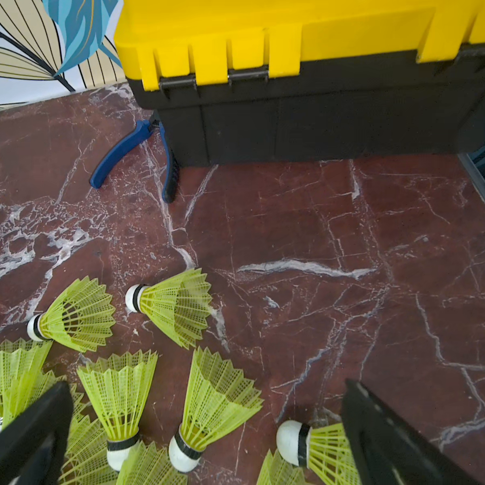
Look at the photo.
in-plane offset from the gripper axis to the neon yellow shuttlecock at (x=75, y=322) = left: 12.5 cm, then down: 9.4 cm
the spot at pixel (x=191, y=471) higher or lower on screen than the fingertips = lower
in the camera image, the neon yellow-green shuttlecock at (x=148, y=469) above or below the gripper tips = below
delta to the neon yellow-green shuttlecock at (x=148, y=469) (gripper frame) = left: 4.5 cm, then down: 15.9 cm, then forward: 5.4 cm
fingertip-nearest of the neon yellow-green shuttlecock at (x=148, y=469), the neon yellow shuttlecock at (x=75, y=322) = neon yellow-green shuttlecock
